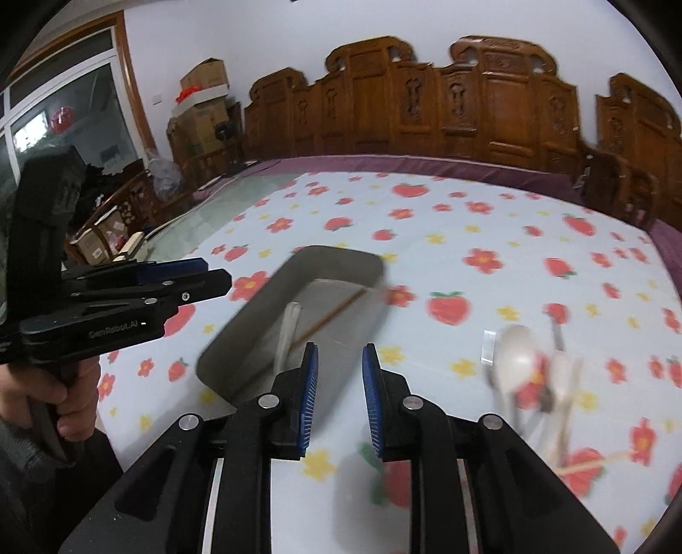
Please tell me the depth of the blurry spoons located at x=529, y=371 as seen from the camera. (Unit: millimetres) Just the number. 184
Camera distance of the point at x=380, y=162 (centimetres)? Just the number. 108.3
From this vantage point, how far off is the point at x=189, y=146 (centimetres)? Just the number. 155.3
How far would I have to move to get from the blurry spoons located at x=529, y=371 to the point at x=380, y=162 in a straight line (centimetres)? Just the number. 110.4
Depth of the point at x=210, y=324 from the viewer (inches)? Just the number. 13.2
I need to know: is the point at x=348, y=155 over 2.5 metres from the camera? No.
